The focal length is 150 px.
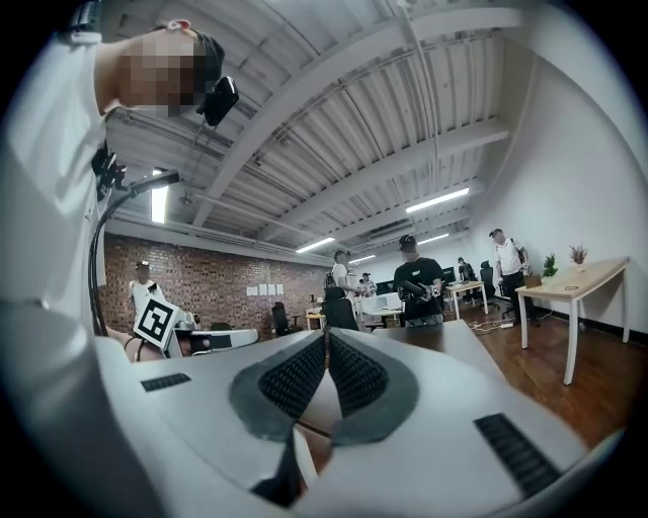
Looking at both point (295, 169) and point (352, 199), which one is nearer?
point (295, 169)

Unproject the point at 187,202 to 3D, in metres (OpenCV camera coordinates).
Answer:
(-2.137, -0.822, 1.831)

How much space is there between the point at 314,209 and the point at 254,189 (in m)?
1.13

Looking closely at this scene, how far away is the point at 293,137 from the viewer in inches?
63.19

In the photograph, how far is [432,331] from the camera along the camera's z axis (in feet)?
3.10

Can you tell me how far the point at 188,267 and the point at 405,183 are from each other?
478.5 centimetres

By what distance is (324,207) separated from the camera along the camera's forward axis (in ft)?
8.94

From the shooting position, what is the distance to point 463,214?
367.6 cm

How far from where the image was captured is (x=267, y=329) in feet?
12.23

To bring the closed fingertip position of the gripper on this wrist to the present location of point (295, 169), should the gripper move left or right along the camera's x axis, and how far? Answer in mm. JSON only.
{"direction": "left", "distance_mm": 458}

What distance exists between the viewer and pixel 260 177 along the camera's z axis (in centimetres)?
217.2

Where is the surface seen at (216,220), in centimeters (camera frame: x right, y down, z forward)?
(-249.2, -81.4, 301.4)

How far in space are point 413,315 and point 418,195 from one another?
9.905 ft

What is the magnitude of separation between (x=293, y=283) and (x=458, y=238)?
5988 millimetres

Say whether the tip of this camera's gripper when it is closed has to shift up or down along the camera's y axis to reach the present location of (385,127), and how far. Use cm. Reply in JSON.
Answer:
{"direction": "up", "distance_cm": 170.8}

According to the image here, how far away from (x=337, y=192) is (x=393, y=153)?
1.10 meters

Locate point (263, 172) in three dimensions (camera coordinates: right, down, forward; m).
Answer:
(-0.948, -1.283, 2.094)

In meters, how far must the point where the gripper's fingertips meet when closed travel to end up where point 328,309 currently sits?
1.74

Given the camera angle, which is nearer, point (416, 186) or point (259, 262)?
point (416, 186)

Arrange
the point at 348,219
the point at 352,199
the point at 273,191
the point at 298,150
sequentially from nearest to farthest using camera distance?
the point at 298,150
the point at 273,191
the point at 352,199
the point at 348,219

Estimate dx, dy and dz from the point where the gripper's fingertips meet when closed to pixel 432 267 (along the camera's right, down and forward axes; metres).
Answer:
(1.029, 0.061, 1.171)

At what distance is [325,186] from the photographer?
2646 millimetres

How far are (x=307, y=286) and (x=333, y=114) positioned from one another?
4977 mm

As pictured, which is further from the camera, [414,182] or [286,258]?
[286,258]

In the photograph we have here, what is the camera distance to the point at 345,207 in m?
3.42

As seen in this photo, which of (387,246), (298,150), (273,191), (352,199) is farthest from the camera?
(387,246)

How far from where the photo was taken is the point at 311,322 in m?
4.91
